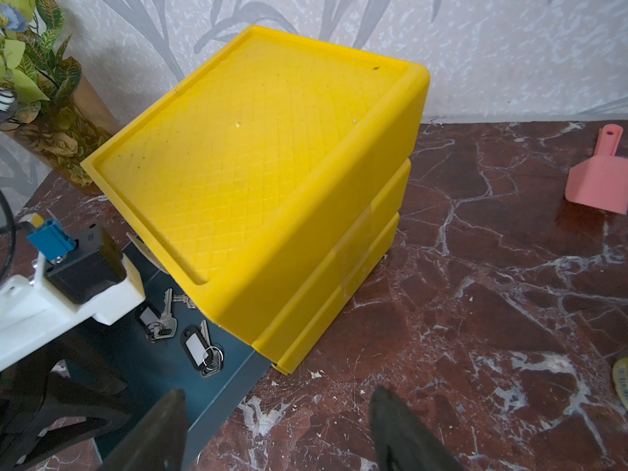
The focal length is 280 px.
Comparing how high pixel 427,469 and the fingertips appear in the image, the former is lower.
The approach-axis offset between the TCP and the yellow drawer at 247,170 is 12.1 cm.
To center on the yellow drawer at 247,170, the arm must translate left.
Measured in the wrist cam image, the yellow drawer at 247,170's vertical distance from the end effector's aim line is 4.6 cm up.
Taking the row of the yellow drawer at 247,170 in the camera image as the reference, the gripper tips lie below it.
